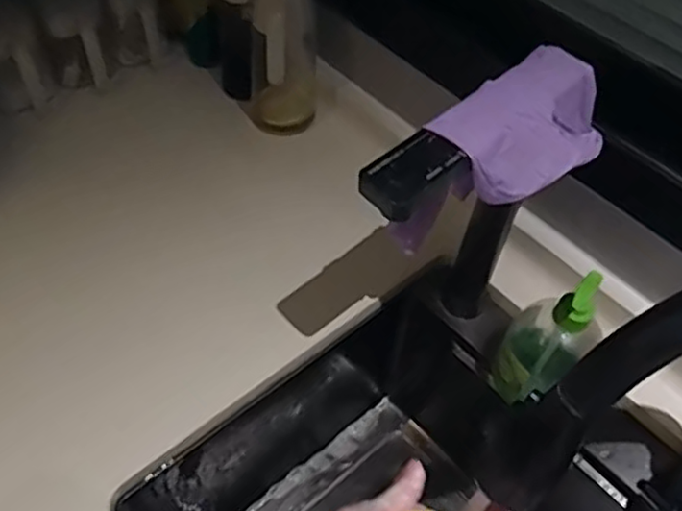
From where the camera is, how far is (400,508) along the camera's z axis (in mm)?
453

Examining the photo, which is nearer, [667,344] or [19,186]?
[667,344]

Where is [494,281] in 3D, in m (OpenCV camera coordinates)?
(0.160, 0.027, 0.697)

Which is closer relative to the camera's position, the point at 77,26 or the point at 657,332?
the point at 657,332

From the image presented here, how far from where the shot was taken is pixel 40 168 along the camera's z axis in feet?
2.65

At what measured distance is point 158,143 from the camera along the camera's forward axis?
0.86m

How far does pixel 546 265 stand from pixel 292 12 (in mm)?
380

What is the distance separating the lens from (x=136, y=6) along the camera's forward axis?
888mm

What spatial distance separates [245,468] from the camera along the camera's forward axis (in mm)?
731

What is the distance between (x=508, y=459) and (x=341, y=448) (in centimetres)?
46.0

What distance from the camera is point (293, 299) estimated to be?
0.69 meters

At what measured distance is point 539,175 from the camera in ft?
1.57

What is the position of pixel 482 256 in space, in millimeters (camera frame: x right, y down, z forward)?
(139, 1, 655)

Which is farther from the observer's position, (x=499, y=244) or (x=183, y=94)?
(x=183, y=94)

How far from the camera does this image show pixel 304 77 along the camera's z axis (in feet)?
2.86

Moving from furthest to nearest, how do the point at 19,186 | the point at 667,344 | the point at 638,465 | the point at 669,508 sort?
1. the point at 19,186
2. the point at 638,465
3. the point at 669,508
4. the point at 667,344

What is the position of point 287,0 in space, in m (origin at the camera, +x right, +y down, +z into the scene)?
(-0.056, -0.269, 0.702)

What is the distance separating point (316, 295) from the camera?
69.6cm

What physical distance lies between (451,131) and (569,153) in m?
0.09

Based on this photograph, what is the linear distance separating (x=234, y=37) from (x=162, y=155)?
7.01 inches

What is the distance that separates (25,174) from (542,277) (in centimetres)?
60.7

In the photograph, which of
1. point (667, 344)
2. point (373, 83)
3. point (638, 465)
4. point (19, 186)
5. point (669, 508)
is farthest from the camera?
point (373, 83)

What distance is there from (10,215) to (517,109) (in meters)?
0.57
